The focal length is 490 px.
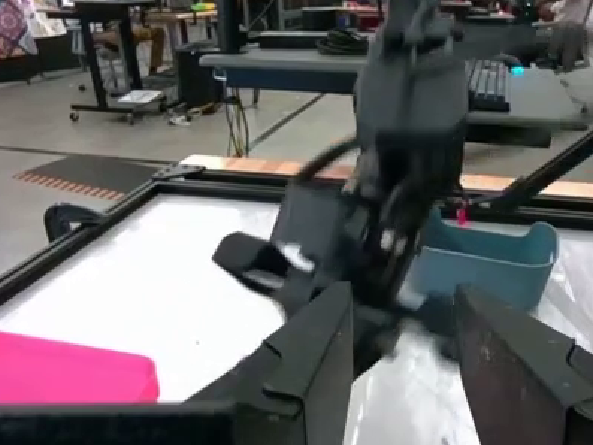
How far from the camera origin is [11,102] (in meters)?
5.04

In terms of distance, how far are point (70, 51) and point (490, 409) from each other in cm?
685.1

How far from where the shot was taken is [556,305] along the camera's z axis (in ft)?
1.49

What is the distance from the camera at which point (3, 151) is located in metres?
3.70

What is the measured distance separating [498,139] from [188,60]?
3.79 m

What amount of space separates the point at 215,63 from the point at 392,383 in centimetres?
84.9

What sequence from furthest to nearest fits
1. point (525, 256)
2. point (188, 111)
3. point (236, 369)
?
point (188, 111)
point (525, 256)
point (236, 369)

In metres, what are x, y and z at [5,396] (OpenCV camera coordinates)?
(-0.215, 0.130, 0.391)

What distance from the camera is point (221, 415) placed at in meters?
0.04

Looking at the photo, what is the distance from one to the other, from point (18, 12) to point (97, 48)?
1464 millimetres

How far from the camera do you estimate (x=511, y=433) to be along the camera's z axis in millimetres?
72

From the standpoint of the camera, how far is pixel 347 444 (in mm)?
336

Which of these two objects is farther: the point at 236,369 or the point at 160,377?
the point at 160,377

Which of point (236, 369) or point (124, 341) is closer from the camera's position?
point (236, 369)

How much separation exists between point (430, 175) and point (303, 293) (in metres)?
0.10

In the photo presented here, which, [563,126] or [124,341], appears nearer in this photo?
[124,341]

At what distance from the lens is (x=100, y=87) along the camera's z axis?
4.32m

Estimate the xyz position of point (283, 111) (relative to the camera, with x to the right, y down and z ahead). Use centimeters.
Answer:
(-10.4, -96.8, 425.9)

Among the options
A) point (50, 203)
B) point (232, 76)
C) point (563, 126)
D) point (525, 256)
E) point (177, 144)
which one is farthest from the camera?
point (177, 144)

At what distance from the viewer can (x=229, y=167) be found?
0.82m

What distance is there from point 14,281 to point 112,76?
4692mm

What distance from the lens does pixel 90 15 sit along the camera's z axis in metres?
3.90

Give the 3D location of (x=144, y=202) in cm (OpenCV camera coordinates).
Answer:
(-21.4, -2.9, 72.4)
